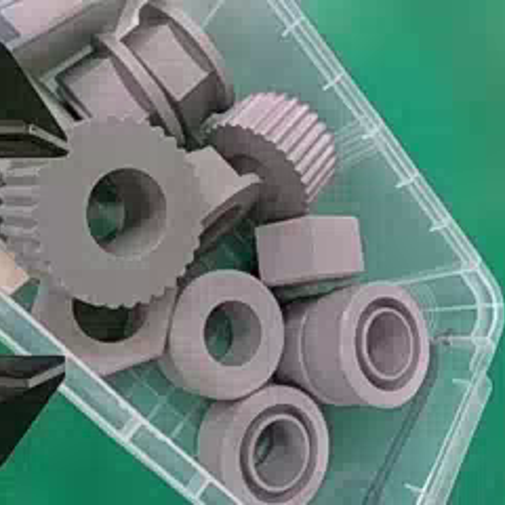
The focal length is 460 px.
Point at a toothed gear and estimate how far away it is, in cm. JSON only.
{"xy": [114, 272], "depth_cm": 24.7}
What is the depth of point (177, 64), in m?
0.326
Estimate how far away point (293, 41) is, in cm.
32.7
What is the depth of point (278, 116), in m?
0.336
